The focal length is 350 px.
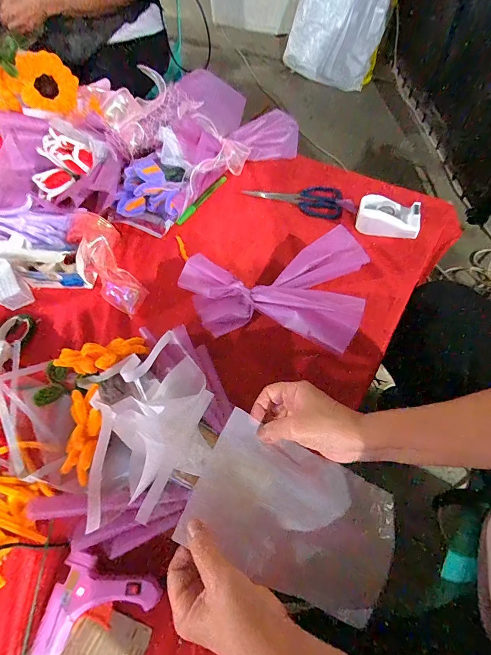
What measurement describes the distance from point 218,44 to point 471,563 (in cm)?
288.8

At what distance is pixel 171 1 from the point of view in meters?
1.27

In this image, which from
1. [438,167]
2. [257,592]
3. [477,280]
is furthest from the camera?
[438,167]

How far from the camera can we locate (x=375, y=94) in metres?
1.85

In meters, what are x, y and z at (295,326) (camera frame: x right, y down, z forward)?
(0.071, -0.001, 0.496)

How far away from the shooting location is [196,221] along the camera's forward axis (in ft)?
2.04

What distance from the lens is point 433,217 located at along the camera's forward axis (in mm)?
574

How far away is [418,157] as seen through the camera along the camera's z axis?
4.767 feet

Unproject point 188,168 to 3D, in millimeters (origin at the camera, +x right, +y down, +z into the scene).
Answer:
(-99, -275, 600)

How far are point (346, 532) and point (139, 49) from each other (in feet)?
4.61

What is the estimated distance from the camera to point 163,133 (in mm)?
582

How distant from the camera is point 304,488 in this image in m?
0.37

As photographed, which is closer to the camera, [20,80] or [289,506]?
[289,506]

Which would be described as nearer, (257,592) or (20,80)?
(257,592)

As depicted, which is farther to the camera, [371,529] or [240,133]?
[240,133]

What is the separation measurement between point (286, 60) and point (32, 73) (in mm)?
2173

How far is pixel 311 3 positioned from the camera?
6.262 ft

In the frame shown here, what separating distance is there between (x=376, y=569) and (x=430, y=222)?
506 mm

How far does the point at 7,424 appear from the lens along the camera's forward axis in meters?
0.44

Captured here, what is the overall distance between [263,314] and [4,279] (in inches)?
15.82

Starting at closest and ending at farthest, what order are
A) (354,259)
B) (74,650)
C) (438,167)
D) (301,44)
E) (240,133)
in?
(74,650), (354,259), (240,133), (438,167), (301,44)

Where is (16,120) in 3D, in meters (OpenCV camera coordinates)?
(-0.414, -0.375, 0.629)

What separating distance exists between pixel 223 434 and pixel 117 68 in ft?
4.20
